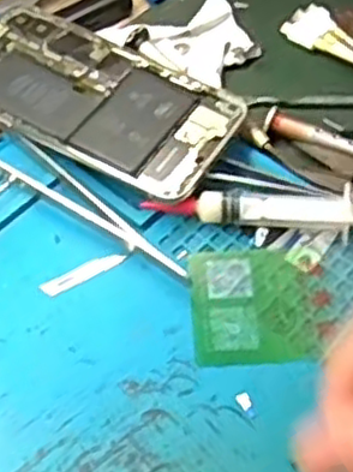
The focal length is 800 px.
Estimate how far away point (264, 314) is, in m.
0.332
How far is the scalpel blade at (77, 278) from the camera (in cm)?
34.8
